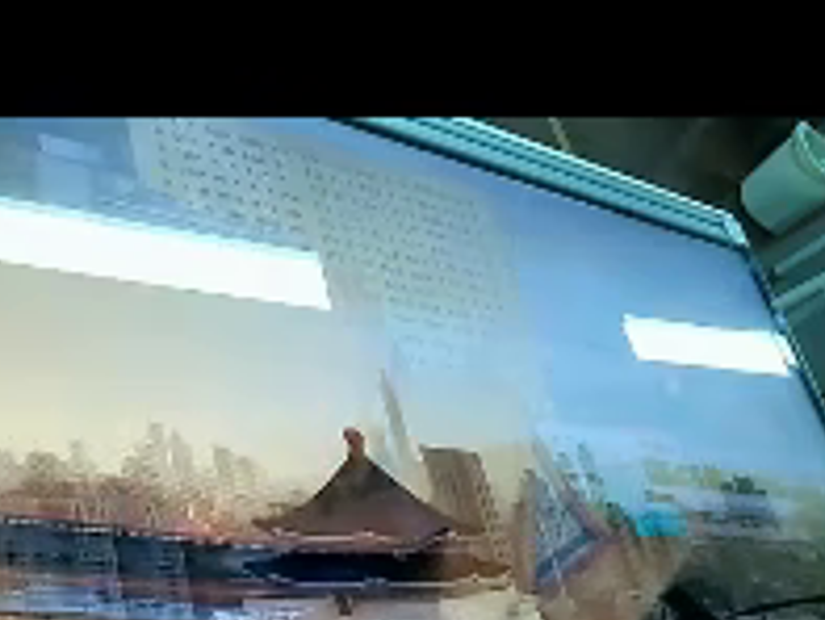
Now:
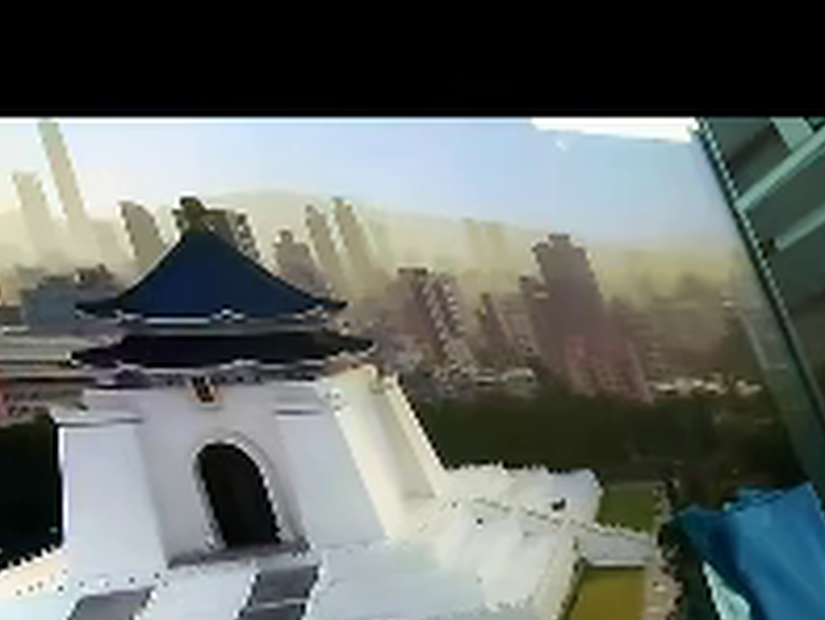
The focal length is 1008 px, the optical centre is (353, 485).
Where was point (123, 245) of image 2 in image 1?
[284, 460]
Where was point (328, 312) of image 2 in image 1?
[466, 529]
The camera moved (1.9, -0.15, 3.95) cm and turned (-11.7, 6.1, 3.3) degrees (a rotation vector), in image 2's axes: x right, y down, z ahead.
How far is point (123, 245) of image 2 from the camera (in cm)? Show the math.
Same point in image 1: (284, 460)
Lens distortion: small
With the camera's turn undone = (284, 460) rotated by (11.7, -6.1, -3.3) degrees = (164, 256)
Disparity in x = 164 - 123 = 41 px
Pixels from centre = 164 - 353 = -189 px
Depth = (focal length * move right - pixels from centre * move ahead) / disparity = (1008 * 1.9 - (-189) * 3.95) / 41 = (1915.2 - (-746.55)) / 41 = 2661.75 / 41 = 64.9 cm
